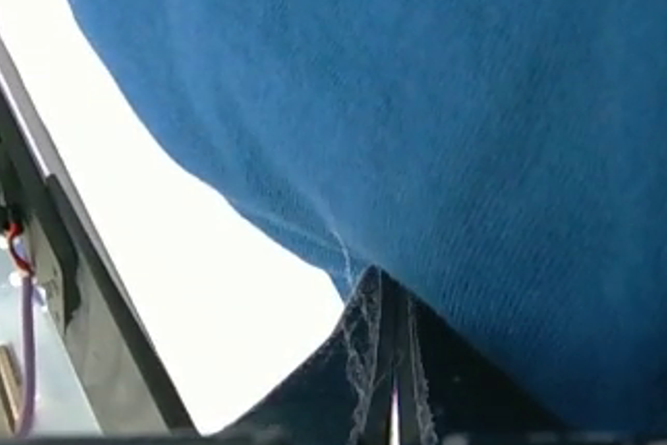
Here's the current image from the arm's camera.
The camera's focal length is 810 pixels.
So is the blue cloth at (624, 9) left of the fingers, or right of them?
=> Right
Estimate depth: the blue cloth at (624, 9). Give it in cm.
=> 8.5 cm
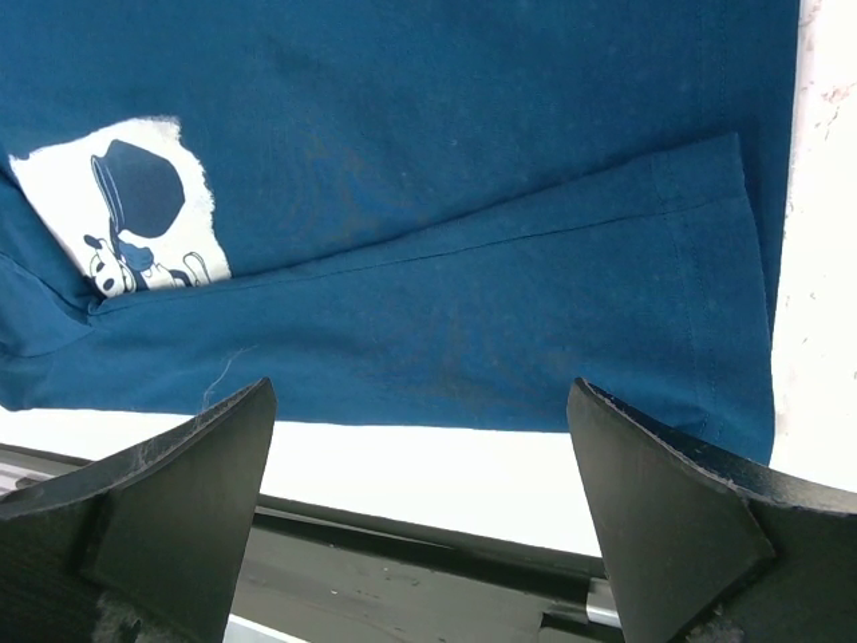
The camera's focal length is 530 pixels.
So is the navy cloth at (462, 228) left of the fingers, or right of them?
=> Right
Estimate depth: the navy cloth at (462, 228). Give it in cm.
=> 22.6 cm
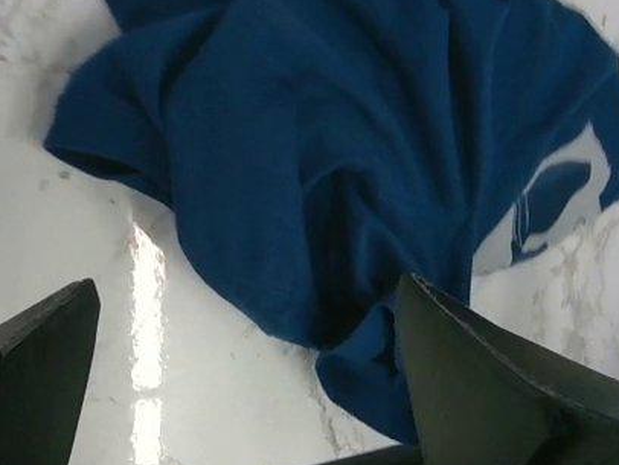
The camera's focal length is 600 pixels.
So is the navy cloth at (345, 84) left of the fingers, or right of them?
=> Right
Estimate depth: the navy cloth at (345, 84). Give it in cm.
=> 31.2 cm
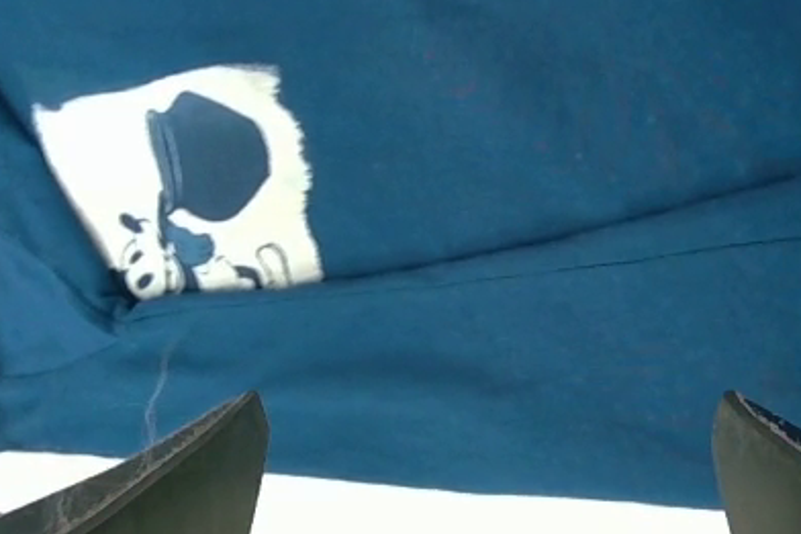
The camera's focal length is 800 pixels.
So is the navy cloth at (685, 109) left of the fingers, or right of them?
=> Right
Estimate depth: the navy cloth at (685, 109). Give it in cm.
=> 24.3 cm
